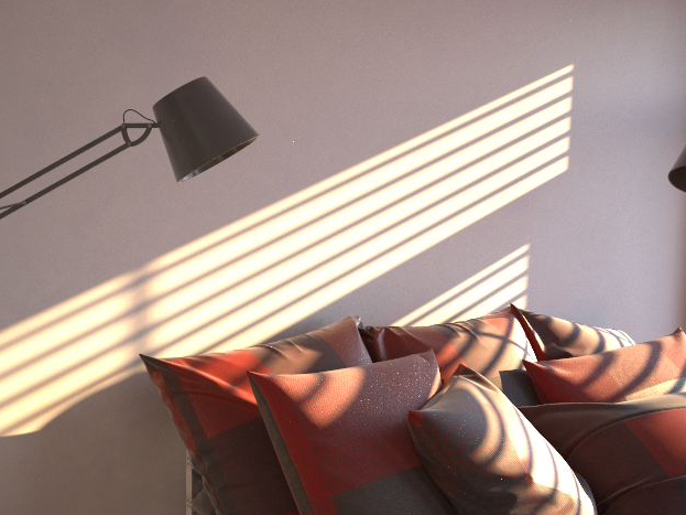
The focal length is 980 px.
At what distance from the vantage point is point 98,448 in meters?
2.51

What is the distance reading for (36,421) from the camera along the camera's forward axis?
240 centimetres

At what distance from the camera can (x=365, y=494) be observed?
218cm

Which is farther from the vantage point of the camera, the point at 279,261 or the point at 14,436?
the point at 279,261

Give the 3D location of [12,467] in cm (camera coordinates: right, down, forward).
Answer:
(-83, 52, 236)

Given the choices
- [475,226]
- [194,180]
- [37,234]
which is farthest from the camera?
[475,226]

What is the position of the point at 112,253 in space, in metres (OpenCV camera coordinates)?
(-0.60, -0.01, 2.52)

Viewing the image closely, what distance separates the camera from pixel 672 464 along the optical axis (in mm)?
2540

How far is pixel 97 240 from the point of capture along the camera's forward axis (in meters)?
2.48

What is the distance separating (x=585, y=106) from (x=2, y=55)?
2219mm

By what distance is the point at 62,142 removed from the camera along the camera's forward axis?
2.41 m

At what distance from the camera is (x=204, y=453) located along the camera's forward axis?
239 cm

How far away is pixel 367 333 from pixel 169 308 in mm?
587

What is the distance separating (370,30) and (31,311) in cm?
136

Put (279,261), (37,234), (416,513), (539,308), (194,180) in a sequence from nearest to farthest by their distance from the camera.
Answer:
(416,513) → (37,234) → (194,180) → (279,261) → (539,308)

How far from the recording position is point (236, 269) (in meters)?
2.77

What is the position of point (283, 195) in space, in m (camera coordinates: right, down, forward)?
(-0.17, -0.18, 2.86)

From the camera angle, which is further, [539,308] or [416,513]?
[539,308]

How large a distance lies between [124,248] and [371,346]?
0.77 m

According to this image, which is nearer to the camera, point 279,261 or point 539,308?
point 279,261

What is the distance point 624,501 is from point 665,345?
2.85 feet

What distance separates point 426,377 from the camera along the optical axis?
2.65 m

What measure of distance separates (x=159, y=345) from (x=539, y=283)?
1.59m
